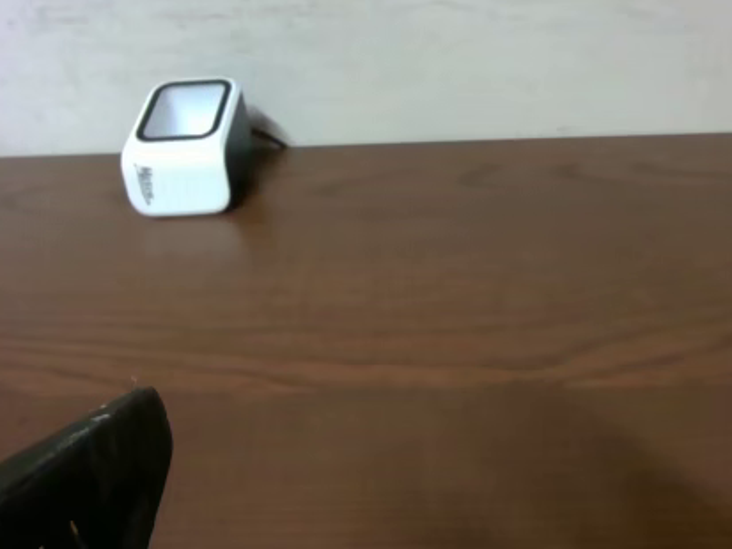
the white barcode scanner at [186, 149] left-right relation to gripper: left
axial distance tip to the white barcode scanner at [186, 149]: 15.1 in
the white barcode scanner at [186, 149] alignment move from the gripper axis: 8.7 in to the left; 2.6 in down
